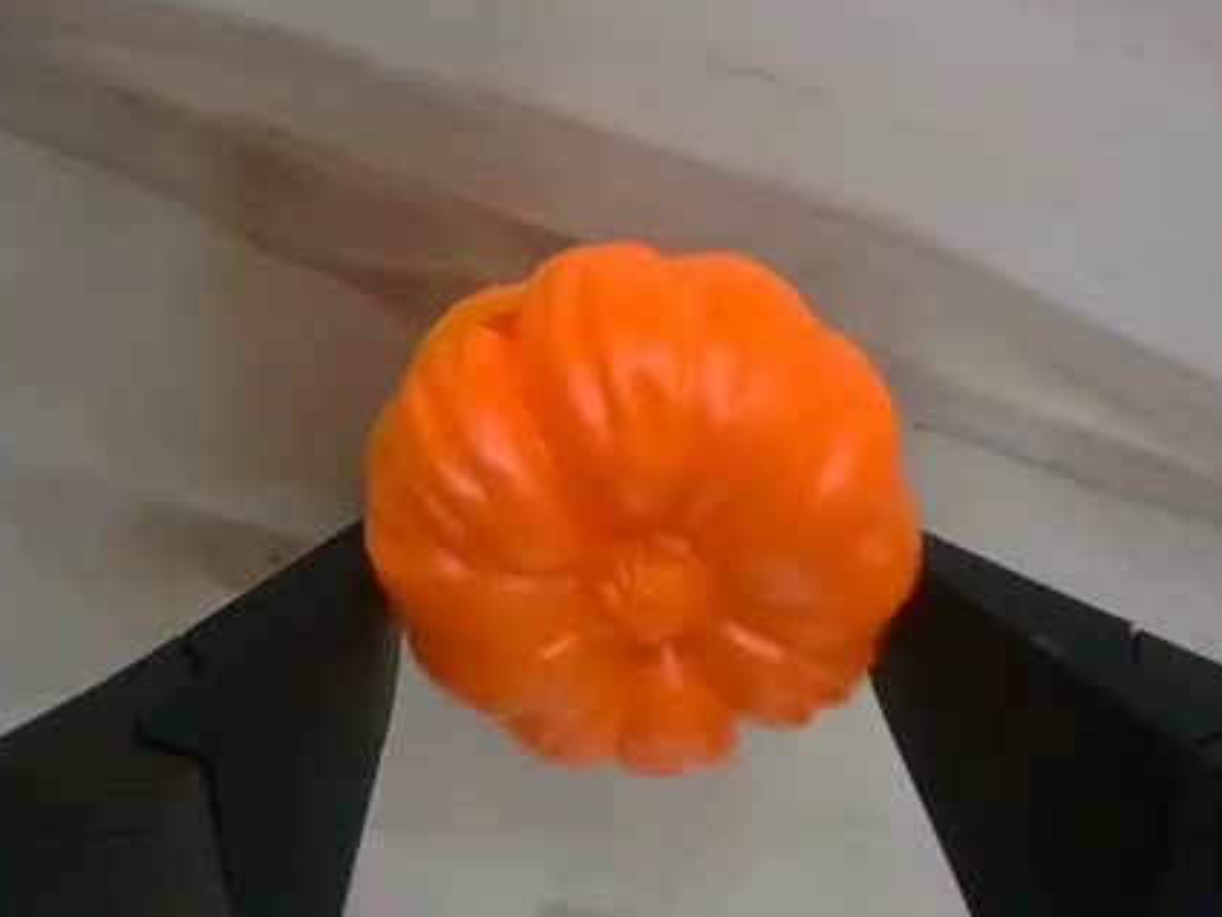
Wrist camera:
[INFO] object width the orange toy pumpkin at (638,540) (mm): 49
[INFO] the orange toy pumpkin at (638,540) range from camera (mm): 85
